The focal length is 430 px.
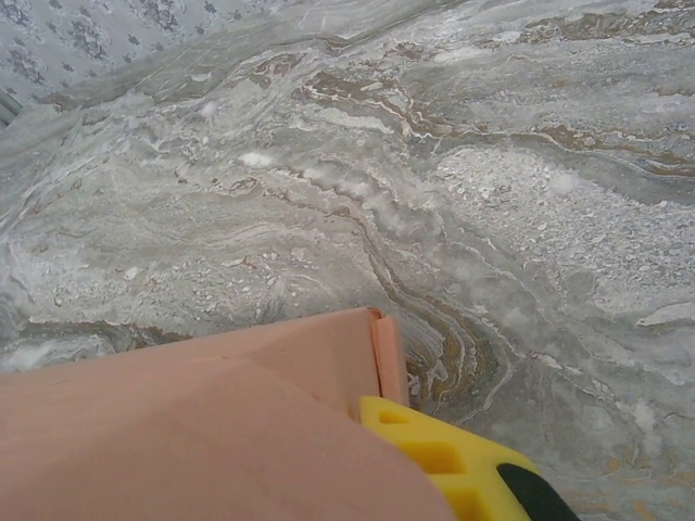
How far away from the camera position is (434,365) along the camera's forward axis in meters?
0.17

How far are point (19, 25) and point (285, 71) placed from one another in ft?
1.34

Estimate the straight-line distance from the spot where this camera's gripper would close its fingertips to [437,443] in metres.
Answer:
0.03

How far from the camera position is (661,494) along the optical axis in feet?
0.41

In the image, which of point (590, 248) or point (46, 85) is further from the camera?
point (46, 85)

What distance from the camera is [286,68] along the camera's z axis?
1.194ft

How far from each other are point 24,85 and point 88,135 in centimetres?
25.5

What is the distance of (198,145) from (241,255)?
5.60 inches

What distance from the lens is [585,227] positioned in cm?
18.1

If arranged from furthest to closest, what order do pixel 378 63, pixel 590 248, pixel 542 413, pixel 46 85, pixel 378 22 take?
pixel 46 85, pixel 378 22, pixel 378 63, pixel 590 248, pixel 542 413

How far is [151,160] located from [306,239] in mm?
202

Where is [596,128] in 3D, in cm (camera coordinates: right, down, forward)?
(12.3, -6.6, 20.9)

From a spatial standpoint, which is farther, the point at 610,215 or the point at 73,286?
the point at 73,286

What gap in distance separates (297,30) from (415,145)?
0.756ft

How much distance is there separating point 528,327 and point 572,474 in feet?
0.17

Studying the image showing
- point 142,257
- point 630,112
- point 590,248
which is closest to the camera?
point 590,248

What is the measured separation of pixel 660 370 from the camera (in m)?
0.14

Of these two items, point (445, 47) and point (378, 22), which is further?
point (378, 22)

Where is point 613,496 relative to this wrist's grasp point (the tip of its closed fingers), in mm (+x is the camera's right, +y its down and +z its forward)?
(80, 37, 35)

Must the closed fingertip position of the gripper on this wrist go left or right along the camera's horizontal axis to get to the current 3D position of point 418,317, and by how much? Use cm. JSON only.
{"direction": "right", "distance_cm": 3.0}

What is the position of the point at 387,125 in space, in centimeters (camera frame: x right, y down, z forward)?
(2.4, -8.6, 26.9)

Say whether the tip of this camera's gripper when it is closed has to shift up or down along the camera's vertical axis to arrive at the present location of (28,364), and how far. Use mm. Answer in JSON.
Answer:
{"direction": "down", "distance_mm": 30}

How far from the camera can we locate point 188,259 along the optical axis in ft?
0.87

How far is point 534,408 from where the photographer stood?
15.0cm

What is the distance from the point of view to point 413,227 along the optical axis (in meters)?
0.22

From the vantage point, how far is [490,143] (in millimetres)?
229

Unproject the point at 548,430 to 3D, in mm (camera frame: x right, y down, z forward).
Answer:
(69, 58, 145)
